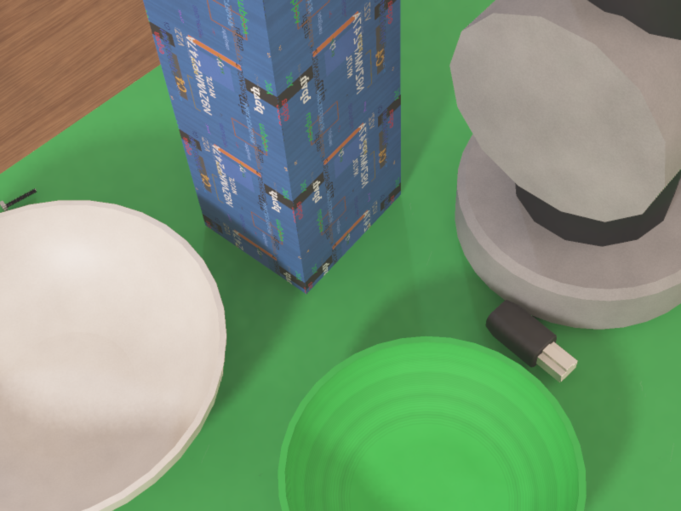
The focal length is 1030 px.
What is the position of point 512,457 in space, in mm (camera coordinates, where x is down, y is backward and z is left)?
(92, -467, -78)

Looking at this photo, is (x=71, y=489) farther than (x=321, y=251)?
No

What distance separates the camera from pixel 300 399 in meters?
0.497

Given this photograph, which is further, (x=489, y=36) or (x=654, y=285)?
(x=654, y=285)

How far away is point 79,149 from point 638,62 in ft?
1.107

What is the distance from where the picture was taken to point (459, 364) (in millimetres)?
476

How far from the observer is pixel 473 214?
1.670ft

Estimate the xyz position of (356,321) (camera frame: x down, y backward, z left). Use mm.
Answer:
(33, -519, -8)

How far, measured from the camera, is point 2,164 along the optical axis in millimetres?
1769

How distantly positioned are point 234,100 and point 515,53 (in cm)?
11.7

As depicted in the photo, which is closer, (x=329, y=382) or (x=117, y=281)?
(x=329, y=382)

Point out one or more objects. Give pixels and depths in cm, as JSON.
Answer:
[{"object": "plug", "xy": [529, 340], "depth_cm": 49.2}, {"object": "bolt", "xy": [17, 199], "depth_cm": 56.7}]

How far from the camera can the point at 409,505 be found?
461 millimetres

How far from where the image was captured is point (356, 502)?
1.518 feet

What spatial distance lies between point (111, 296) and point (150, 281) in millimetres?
24

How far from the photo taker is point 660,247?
19.40 inches

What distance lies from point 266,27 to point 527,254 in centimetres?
18.7

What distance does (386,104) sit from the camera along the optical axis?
1.599 feet
